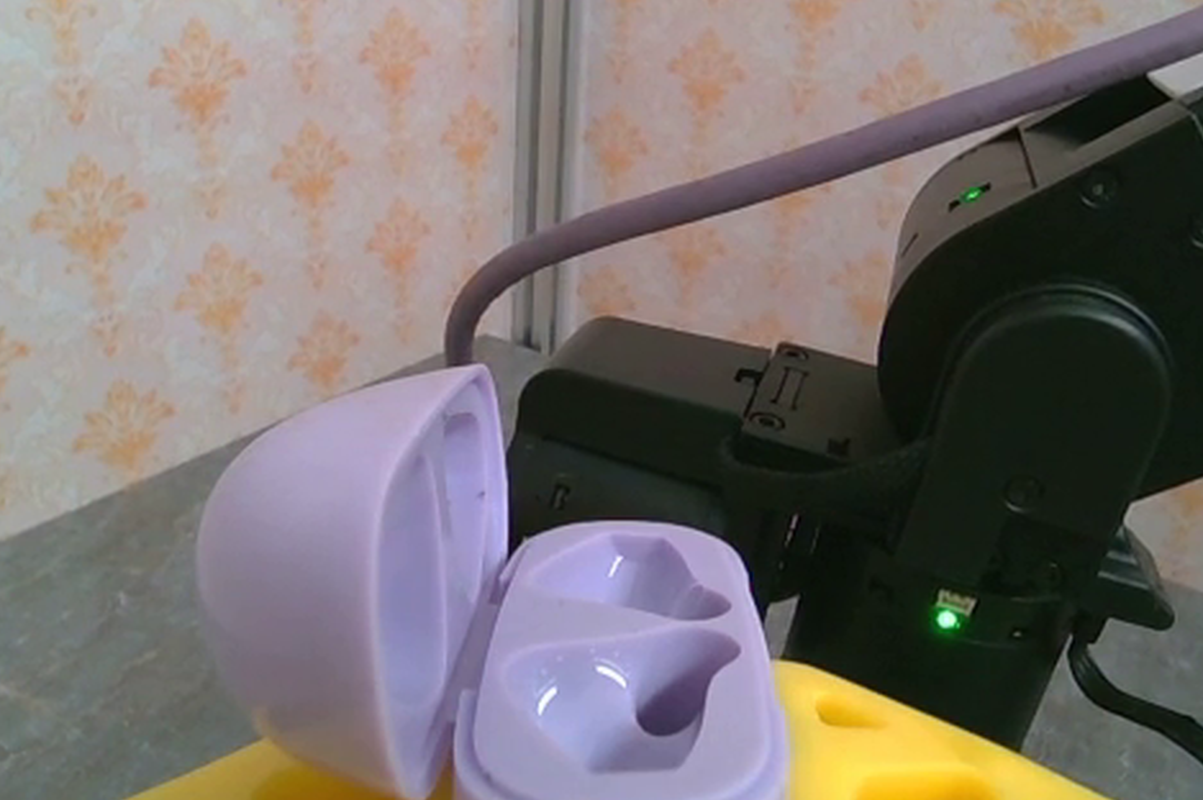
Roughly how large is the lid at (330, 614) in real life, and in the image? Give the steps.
Physical span ≈ 2.5 cm
Endpoints: (291, 753), (398, 381)
Span in the image = √((398 − 291)² + (753 − 381)²) = 387 px
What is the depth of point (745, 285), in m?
0.72
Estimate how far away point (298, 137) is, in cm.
60.5
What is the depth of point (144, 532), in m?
0.53
